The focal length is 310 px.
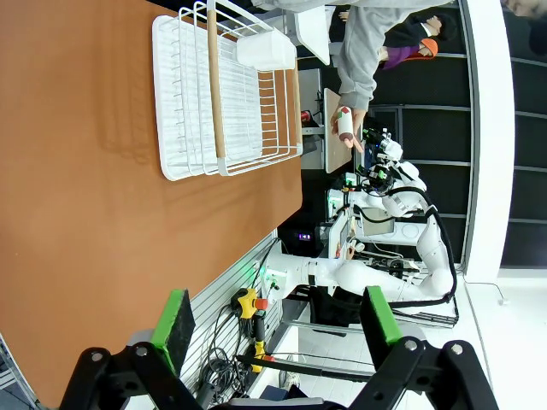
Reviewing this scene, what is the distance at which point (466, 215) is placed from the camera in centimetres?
339.2

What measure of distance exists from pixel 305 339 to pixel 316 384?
0.761 metres

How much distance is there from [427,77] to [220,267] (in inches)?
135.34

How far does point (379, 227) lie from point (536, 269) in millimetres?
2531

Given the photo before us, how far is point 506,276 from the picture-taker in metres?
3.285

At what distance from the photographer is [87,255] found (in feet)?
1.217

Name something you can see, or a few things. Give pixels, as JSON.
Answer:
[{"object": "rack", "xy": [226, 95]}]

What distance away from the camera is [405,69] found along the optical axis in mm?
3094

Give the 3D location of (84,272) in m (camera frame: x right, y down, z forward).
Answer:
(-0.258, 0.086, 0.363)

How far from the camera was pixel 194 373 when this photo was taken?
2.460 ft

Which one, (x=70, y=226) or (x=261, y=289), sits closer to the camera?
(x=70, y=226)

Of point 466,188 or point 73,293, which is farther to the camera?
point 466,188

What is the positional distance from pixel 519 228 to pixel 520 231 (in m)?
0.054

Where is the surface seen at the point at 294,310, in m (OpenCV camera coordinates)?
(0.147, 0.699, 2.070)

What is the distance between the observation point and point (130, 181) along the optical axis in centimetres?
44.8

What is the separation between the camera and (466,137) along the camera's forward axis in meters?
3.101

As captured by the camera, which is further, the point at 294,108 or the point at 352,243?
the point at 352,243

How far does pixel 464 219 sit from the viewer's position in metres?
3.428
